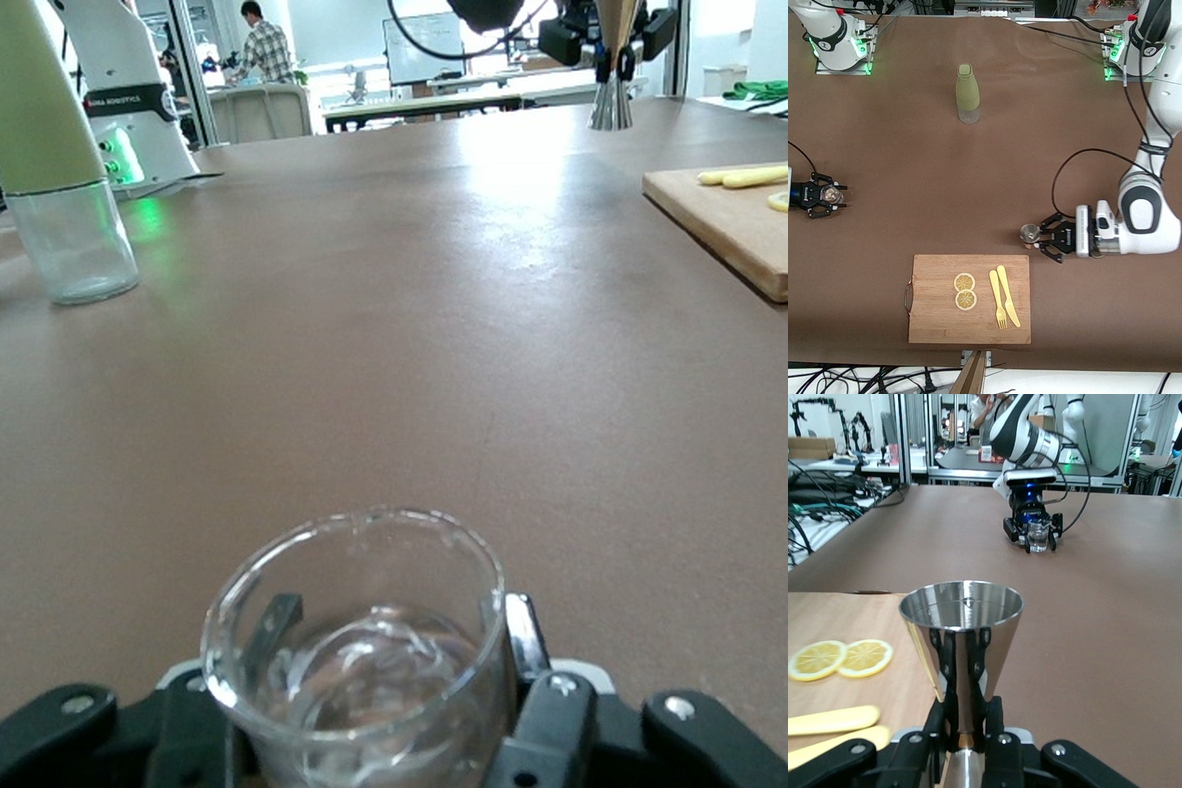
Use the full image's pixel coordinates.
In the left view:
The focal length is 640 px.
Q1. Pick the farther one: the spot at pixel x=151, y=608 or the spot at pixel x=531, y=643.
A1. the spot at pixel x=151, y=608

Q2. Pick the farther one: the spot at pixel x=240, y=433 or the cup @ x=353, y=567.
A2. the spot at pixel x=240, y=433

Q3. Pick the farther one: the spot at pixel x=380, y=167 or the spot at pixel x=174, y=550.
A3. the spot at pixel x=380, y=167

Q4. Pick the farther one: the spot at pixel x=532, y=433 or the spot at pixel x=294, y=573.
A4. the spot at pixel x=532, y=433

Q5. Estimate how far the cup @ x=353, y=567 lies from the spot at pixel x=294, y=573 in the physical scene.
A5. approx. 1.3 cm

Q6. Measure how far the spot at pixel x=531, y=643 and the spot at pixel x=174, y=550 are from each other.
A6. approx. 13.0 cm

